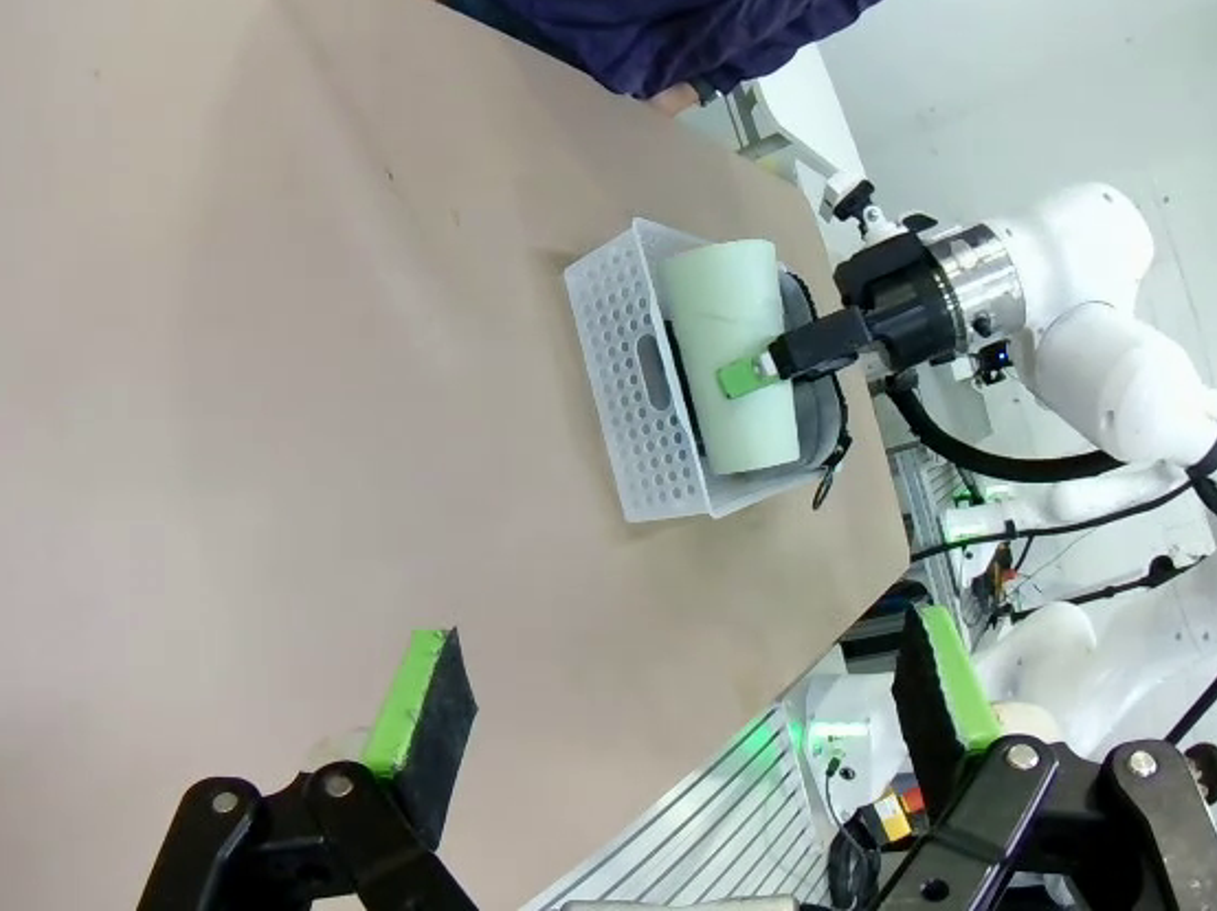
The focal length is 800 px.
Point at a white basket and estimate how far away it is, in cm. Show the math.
Pixel: (662, 473)
Edges: (603, 245), (730, 513)
Apparent size = √((730 - 603)² + (513 - 245)²) = 297 px
True size ≈ 20.8 cm
Depth = focal length × true size / apparent size = 800 × 20.8 / 297 = 56.0 cm
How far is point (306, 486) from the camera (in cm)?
35.6
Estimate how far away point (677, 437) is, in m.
0.525
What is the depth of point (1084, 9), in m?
2.470
